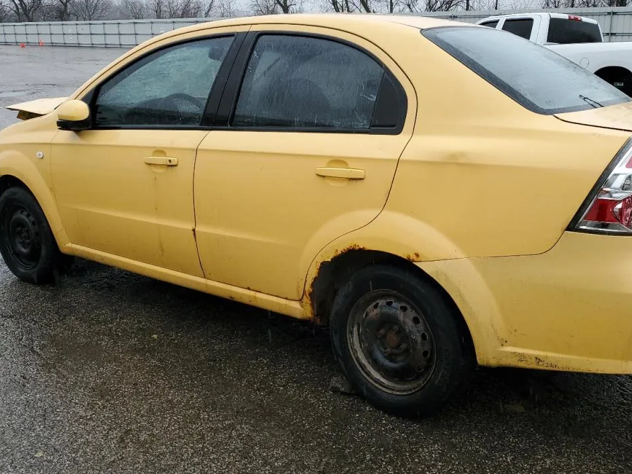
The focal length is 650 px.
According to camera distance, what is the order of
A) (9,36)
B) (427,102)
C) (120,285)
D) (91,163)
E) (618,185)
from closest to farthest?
(618,185) → (427,102) → (91,163) → (120,285) → (9,36)

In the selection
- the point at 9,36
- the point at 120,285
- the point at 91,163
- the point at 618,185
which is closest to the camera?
the point at 618,185

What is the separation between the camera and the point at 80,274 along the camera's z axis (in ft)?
15.8

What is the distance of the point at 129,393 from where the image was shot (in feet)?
10.3

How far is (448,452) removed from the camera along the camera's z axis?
2.62 m

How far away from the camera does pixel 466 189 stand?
2447 mm

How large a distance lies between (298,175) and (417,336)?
87cm

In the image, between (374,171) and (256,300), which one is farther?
(256,300)

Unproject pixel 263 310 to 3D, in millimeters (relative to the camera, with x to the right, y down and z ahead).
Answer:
(-323, 454, 4123)

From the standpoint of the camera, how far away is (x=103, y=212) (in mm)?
3884

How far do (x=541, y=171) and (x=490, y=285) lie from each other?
46 centimetres

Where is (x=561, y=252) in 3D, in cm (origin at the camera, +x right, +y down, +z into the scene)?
(87, 6, 228)

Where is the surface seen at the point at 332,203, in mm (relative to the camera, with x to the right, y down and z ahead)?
(73, -144, 2803)

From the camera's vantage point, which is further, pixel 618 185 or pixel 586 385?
pixel 586 385

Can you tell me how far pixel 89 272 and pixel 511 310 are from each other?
3.40m

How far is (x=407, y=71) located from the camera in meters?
2.72

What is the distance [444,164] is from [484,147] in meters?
0.17

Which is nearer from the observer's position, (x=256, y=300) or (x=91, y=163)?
(x=256, y=300)

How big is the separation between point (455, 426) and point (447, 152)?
1.18m

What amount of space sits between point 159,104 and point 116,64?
20.6 inches

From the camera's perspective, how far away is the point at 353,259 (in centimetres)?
289

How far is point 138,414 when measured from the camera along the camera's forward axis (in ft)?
9.76

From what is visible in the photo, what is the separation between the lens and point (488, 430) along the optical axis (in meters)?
2.75
